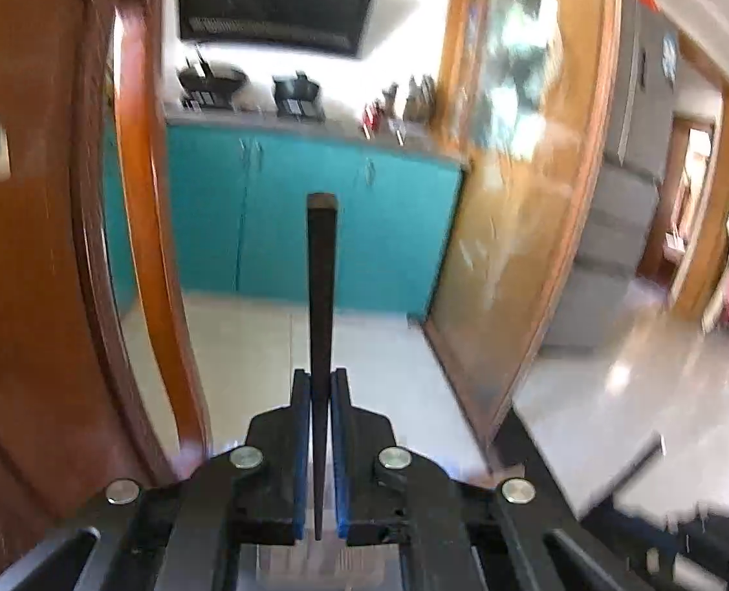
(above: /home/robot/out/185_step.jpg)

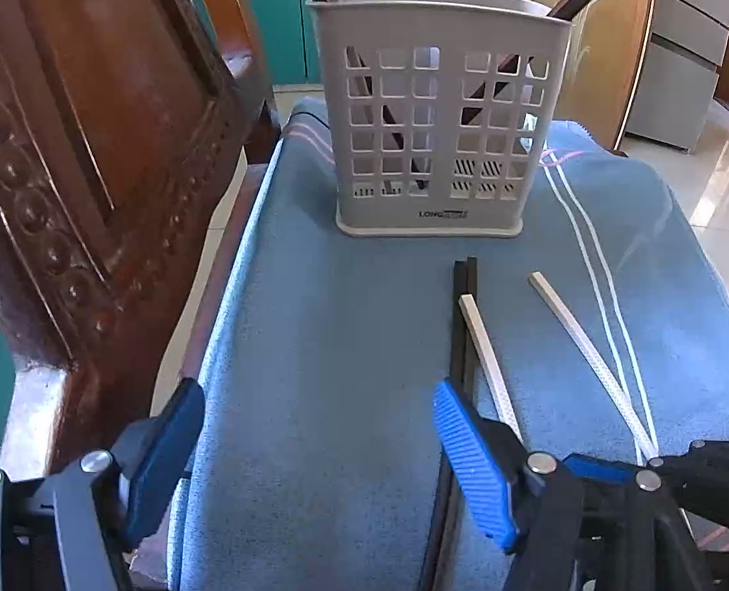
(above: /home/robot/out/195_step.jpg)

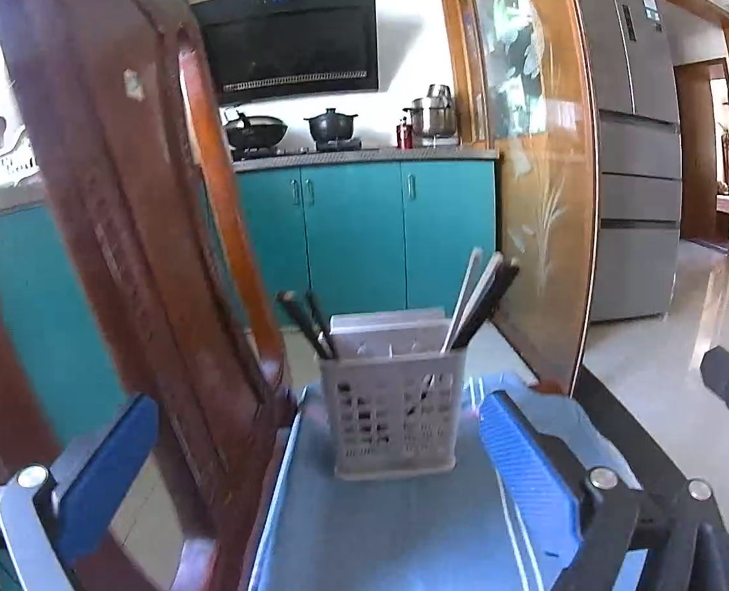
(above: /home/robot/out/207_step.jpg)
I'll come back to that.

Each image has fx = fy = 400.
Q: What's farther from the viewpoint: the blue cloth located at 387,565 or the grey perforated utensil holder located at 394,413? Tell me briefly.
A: The grey perforated utensil holder.
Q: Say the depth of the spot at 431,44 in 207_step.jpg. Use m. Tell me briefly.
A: It's 1.82 m away.
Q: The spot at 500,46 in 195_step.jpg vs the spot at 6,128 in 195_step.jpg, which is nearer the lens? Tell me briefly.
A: The spot at 6,128 in 195_step.jpg is nearer the lens.
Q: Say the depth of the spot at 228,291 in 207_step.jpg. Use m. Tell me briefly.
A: I'd say 0.35 m.
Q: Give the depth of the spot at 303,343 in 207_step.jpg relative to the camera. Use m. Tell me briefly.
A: Maybe 1.64 m.
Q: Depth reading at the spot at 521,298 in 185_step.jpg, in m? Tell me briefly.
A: The spot at 521,298 in 185_step.jpg sits about 1.10 m away.
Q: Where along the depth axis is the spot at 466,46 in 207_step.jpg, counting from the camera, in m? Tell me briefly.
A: The camera is 1.70 m from the spot at 466,46 in 207_step.jpg.
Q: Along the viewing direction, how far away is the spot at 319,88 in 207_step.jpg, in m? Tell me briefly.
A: Estimated at 1.81 m.
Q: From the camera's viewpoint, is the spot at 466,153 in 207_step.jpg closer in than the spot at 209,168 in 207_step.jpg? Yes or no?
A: no
